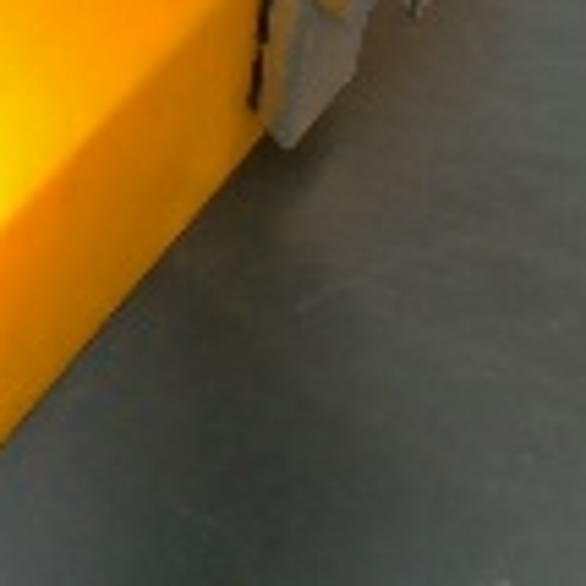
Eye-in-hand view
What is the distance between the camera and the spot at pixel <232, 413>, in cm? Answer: 12.9 cm.
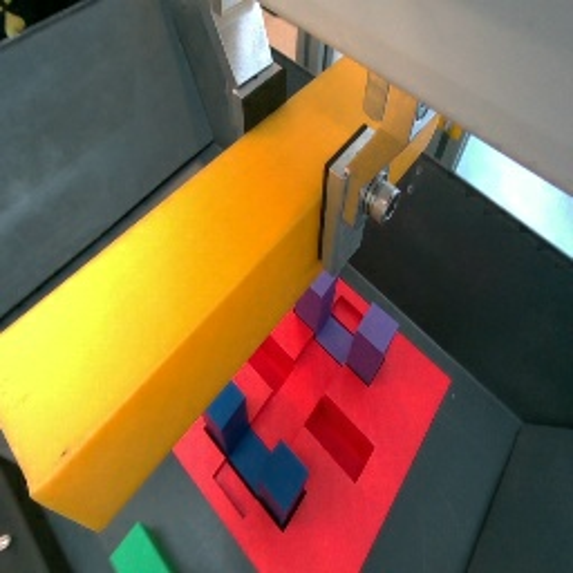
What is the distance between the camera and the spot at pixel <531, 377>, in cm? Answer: 37.3 cm.
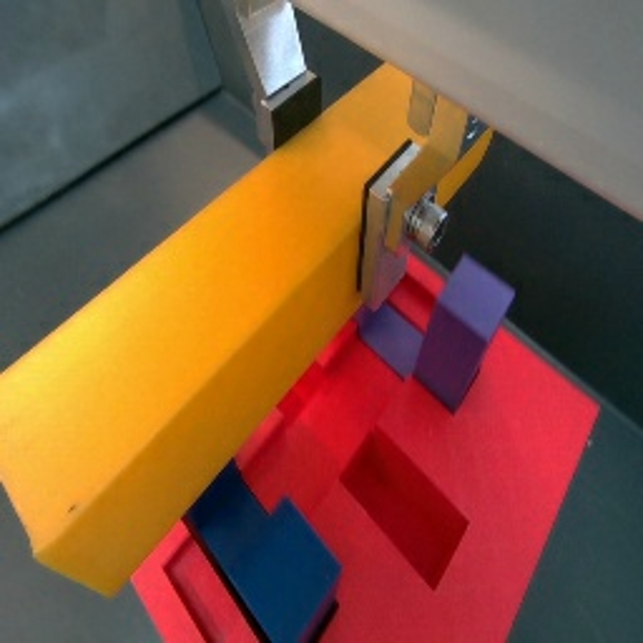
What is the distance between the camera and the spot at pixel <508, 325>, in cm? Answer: 32.6 cm.
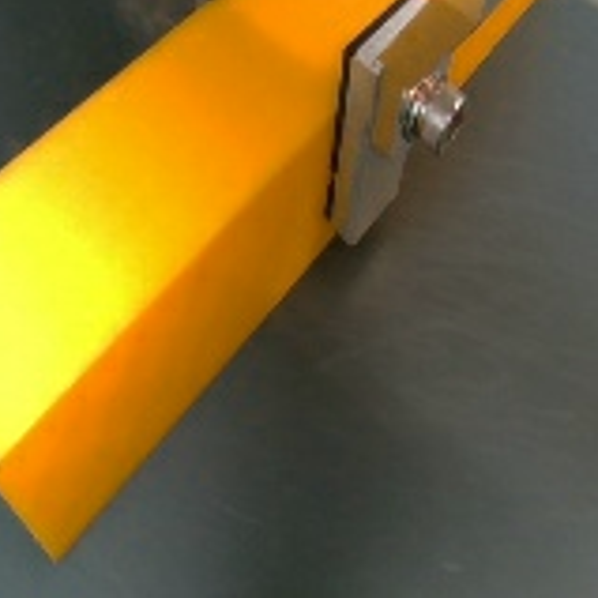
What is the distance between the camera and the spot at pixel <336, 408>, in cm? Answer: 12.9 cm.
